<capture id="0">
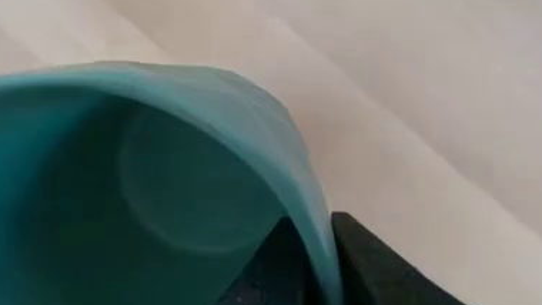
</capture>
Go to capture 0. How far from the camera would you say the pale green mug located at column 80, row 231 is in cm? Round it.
The depth is 14 centimetres.
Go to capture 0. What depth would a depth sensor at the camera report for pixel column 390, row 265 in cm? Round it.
Approximately 8 centimetres.
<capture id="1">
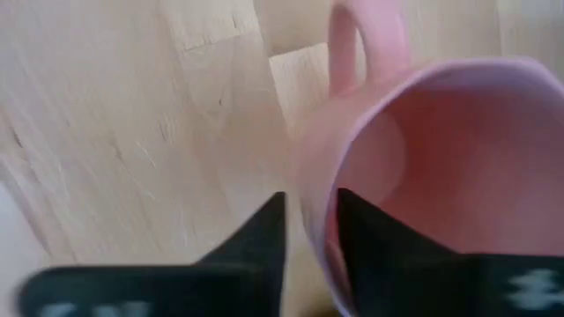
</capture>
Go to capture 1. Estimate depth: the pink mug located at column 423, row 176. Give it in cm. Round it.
The pink mug located at column 423, row 176 sits about 16 centimetres away.
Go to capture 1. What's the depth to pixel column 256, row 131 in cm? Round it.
Its depth is about 16 centimetres.
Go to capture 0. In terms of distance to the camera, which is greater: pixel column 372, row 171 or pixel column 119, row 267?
Pixel column 372, row 171.
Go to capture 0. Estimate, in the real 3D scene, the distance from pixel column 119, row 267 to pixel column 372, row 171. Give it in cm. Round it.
Around 11 centimetres, point to point.
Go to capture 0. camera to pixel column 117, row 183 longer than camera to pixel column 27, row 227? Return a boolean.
True
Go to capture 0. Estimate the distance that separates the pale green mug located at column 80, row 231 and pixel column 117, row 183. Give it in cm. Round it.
About 2 centimetres.
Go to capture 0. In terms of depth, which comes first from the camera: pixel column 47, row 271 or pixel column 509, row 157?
That's pixel column 47, row 271.
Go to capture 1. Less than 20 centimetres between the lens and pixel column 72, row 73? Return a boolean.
True
